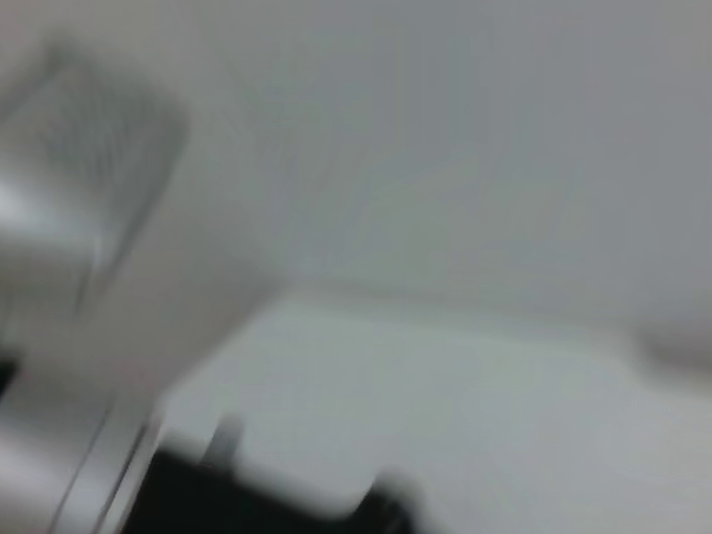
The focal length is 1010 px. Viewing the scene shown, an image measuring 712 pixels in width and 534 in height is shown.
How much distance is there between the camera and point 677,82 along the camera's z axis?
0.441 m

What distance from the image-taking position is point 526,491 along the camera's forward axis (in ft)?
1.790

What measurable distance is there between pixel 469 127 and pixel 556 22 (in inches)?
3.86

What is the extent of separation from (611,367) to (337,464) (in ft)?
0.610

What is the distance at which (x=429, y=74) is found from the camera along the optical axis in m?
0.544

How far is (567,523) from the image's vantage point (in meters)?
0.511

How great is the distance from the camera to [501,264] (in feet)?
1.993

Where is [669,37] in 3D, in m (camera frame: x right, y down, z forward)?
(0.135, -0.099, 0.430)

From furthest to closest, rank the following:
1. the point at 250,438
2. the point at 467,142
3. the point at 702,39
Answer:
the point at 250,438 > the point at 467,142 > the point at 702,39

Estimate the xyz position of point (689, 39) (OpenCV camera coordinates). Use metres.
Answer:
(0.141, -0.097, 0.424)

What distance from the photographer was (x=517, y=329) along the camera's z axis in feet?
2.089

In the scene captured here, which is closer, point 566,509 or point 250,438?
point 566,509

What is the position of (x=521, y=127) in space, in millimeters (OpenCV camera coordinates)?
(86, -73, 523)

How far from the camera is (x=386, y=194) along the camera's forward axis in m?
0.641

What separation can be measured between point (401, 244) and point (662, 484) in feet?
0.780

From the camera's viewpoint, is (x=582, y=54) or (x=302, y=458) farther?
(x=302, y=458)

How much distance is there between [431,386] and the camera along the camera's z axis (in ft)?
2.233

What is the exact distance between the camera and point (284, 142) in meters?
0.680

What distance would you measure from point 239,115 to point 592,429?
1.038 feet

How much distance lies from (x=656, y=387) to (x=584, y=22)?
8.77 inches

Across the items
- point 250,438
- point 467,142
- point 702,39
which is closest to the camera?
point 702,39

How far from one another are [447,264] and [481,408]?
0.092 meters
